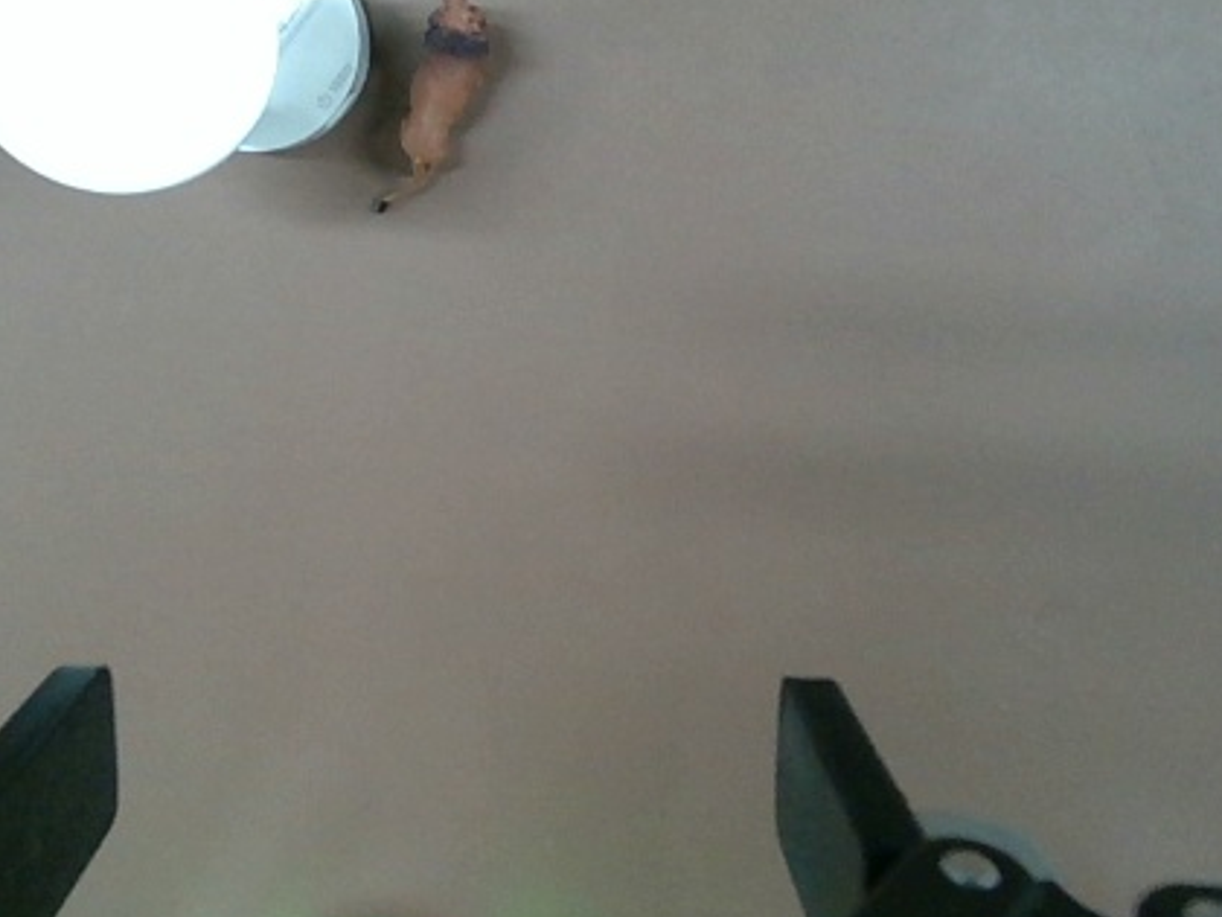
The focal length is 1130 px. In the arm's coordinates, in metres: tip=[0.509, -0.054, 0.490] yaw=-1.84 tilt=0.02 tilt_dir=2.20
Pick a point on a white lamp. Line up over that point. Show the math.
White lamp: pixel (138, 39)
Where the gripper would land: (514, 331)
Gap right in the picture: about -0.132 m
Gap up in the picture: about 0.139 m
Picture right, in the arm's axes = (cos(yaw), sin(yaw)) = (cos(-1.84), sin(-1.84)) = (-0.266, -0.964)
Picture up, in the arm's axes = (-sin(yaw), cos(yaw)) = (0.964, -0.266)
Move = gap right * picture right + gap up * picture up = -0.132 * (-0.266, -0.964) + 0.139 * (0.964, -0.266) = (0.169, 0.090) m
Goal = tip + move = (0.509, -0.054) + (0.169, 0.090) = (0.678, 0.036) m
Distance to move = sqrt(0.169^2 + 0.090^2) = 0.191 m
Lined up before moving (within 0.02 m)? 0.191 >= 0.02, so no
